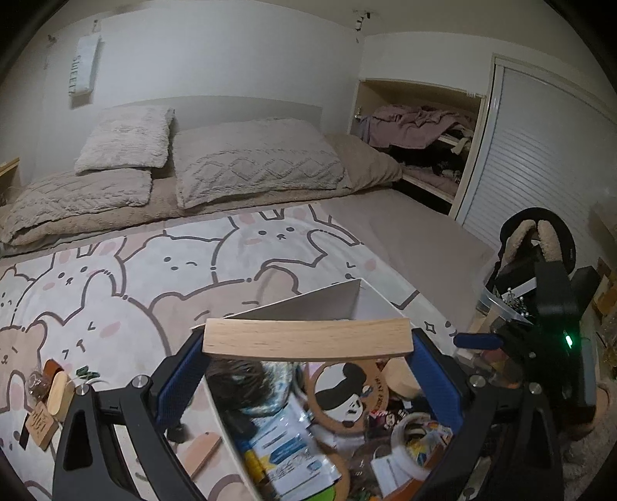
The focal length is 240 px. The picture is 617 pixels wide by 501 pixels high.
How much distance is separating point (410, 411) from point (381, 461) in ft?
0.272

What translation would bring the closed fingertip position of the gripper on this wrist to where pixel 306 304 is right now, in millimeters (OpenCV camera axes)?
(0, 21, 200)

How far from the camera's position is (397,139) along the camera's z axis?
40.30 inches

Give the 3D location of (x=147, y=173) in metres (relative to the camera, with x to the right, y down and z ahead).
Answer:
(-0.578, -0.333, 0.675)

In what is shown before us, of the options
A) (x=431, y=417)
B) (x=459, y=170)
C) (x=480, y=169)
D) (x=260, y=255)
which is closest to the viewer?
(x=431, y=417)

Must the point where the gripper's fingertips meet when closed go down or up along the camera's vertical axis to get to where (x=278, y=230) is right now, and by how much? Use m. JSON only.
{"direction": "up", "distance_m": 0.132}

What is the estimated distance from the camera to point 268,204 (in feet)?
2.646

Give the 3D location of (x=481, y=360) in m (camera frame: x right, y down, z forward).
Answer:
(0.283, 0.155, 0.284)

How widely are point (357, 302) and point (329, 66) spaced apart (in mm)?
1325

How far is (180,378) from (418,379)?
100 mm

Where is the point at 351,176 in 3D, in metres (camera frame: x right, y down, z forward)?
(0.196, -0.384, 0.970)

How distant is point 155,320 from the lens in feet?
1.190

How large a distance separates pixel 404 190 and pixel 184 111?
118.2 cm

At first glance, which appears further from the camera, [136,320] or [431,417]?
[136,320]

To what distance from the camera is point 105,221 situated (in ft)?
1.760

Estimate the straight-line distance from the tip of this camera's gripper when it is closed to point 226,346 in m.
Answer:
0.047

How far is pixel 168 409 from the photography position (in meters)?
0.062

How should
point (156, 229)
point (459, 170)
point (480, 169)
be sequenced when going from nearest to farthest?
point (156, 229) < point (480, 169) < point (459, 170)

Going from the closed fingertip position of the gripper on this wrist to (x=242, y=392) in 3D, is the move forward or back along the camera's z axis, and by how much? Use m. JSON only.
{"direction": "forward", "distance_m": 0.091}

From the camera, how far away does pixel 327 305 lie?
35.6 centimetres

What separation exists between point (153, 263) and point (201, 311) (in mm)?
201

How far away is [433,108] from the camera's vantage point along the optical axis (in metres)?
0.953

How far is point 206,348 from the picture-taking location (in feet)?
0.324

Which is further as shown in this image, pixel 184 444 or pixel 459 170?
pixel 459 170

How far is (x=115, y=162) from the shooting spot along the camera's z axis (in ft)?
1.901

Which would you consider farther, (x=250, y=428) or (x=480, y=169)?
(x=480, y=169)

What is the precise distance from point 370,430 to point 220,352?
0.650 ft
